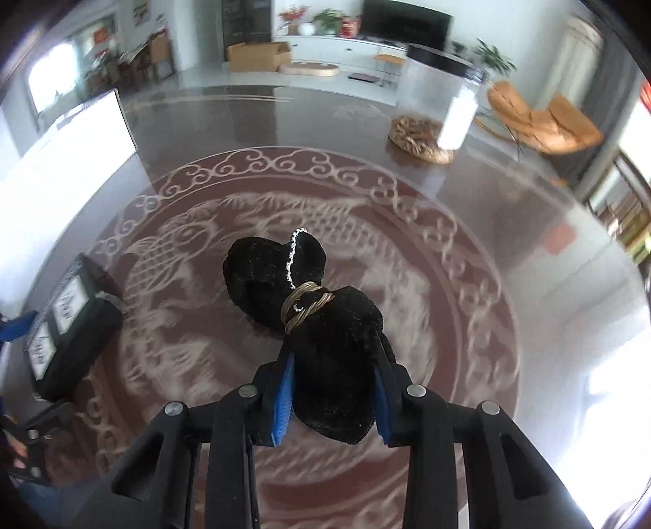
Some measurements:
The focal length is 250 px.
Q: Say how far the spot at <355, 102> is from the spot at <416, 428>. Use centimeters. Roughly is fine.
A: 37 cm
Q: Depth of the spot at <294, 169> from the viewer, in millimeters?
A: 196 mm
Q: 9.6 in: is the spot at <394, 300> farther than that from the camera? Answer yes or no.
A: no
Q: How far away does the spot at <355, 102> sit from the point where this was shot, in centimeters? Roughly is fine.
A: 29 cm
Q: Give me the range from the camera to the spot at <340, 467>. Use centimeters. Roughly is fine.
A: 10 cm
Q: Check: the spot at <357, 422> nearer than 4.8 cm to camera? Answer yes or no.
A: no
